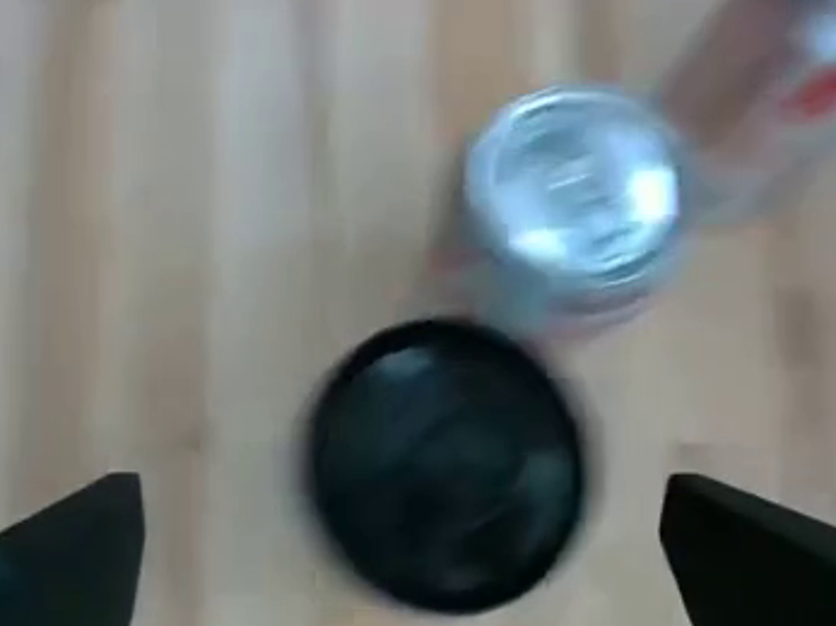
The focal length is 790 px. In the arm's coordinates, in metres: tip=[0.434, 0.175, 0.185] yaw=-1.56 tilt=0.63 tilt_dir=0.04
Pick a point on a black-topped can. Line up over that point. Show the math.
Black-topped can: at (444, 463)
Going straight down, the gripper lands at: (412, 529)
Offset right in the picture ≈ 0.006 m
Offset up in the picture ≈ 0.011 m
Picture right, in the arm's axes = (cos(yaw), sin(yaw)) = (cos(-1.56), sin(-1.56)) = (0.011, -1.000)
Picture up, in the arm's axes = (-sin(yaw), cos(yaw)) = (1.000, 0.011)
Move = offset right × picture right + offset up × picture up = 0.006 × (0.011, -1.000) + 0.011 × (1.000, 0.011) = (0.011, -0.006) m
Target = tip + move = (0.434, 0.175) + (0.011, -0.006) = (0.445, 0.169) m
Length of the move = √(0.011² + (-0.006)²) = 0.013 m
Lined up already (within 0.02 m)? 0.013 < 0.02, so yes
